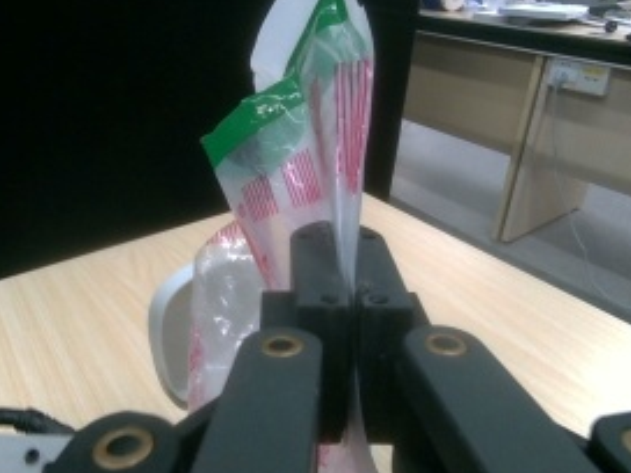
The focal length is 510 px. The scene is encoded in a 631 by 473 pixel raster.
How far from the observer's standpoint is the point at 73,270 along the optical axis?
532 mm

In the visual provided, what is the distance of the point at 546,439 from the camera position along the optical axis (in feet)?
0.18

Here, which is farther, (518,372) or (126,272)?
(126,272)

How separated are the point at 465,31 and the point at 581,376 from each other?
1568 mm

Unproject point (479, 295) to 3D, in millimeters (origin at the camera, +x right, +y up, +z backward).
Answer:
(171, -62, -544)

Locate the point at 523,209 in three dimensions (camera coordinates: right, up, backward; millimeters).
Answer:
(777, 101, -1946)

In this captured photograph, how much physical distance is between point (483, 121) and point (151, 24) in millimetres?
1372

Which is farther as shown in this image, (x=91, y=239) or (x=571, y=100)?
(x=571, y=100)

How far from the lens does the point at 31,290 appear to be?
497 mm

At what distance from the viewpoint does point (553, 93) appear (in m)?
1.67

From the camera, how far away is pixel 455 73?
1890 mm

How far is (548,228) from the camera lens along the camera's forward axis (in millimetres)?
2105

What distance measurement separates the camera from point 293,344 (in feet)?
0.23

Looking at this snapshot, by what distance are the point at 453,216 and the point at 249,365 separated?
85.47 inches

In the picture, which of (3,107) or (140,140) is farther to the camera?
(140,140)

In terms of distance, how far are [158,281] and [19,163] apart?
0.45 meters

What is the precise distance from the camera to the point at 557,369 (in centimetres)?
45.3
